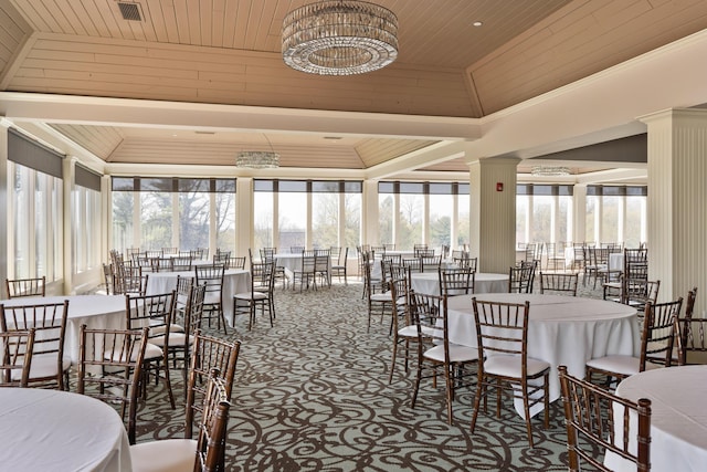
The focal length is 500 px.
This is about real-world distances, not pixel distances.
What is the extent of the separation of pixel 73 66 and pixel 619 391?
24.5 feet

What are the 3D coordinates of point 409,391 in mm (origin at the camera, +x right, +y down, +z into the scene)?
(538, 1503, 4863)

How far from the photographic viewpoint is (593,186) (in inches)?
702

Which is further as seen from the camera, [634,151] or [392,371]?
[634,151]

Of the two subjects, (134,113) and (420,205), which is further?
(420,205)

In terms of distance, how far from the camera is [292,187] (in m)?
15.6

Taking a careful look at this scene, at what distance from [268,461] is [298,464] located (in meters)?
0.21

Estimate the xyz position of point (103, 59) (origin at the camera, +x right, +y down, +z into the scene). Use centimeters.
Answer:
(-344, -243, 692)

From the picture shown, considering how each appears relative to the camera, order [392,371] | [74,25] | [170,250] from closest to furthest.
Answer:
1. [392,371]
2. [74,25]
3. [170,250]

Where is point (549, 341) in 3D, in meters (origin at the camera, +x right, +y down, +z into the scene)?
(1.58, 0.85, 4.06)

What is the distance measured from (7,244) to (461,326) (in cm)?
652

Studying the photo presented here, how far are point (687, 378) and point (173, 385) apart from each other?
442 cm

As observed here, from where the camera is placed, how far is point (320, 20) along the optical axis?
435 cm

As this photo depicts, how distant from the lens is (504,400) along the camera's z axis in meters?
4.68

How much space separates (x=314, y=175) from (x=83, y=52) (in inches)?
361

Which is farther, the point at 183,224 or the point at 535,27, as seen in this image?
the point at 183,224

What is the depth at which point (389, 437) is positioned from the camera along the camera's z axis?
3809mm

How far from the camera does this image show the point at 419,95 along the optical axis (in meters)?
8.45

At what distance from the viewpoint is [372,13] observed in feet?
14.4

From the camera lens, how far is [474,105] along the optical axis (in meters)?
8.93

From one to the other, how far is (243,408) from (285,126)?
4.98m

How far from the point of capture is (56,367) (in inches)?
160

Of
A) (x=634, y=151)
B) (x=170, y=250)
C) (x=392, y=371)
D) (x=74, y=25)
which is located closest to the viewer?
(x=392, y=371)
